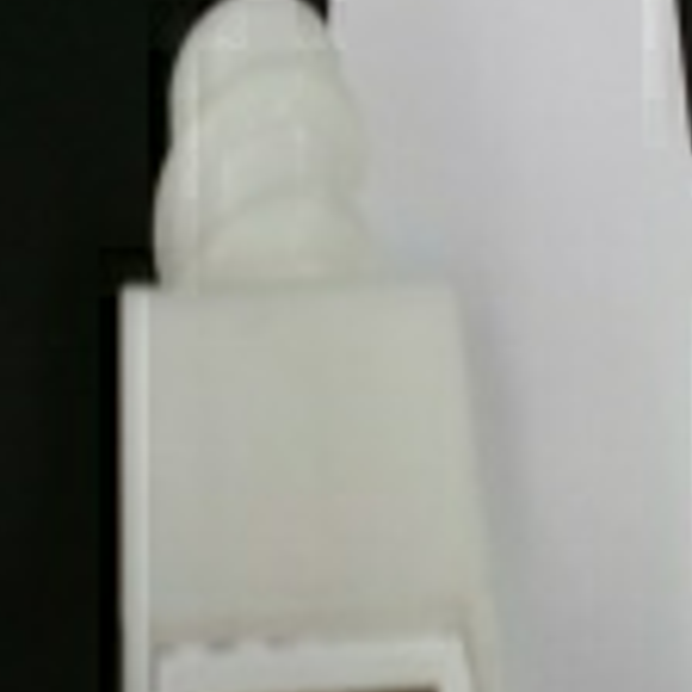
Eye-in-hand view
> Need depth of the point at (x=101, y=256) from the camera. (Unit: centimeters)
approx. 12.3 cm
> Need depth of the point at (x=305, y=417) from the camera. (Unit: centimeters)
approx. 8.1 cm
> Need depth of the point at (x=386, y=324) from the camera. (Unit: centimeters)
approx. 8.4 cm
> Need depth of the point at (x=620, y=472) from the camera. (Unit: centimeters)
approx. 12.7 cm
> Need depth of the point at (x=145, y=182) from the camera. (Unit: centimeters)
approx. 12.8 cm
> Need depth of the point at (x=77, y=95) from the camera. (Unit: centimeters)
approx. 13.0 cm
